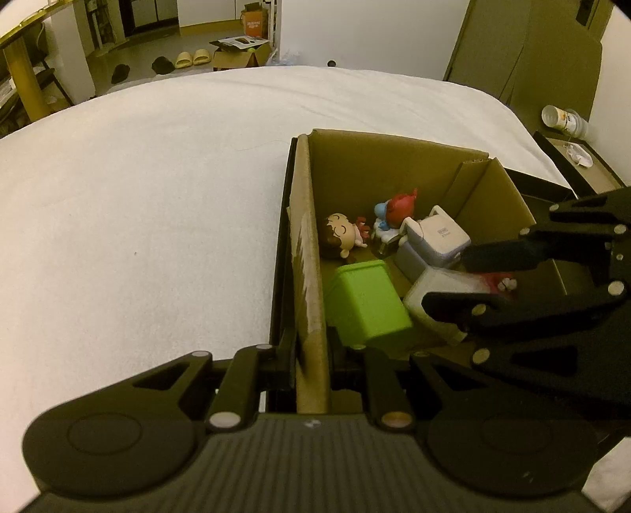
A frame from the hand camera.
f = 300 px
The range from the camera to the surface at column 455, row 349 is 191 millimeters.
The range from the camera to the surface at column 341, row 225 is 221 millimeters.
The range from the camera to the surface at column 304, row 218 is 143 millimeters.
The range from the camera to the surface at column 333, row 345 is 110 millimeters.
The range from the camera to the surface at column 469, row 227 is 233 millimeters.
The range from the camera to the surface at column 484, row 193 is 209 millimeters.
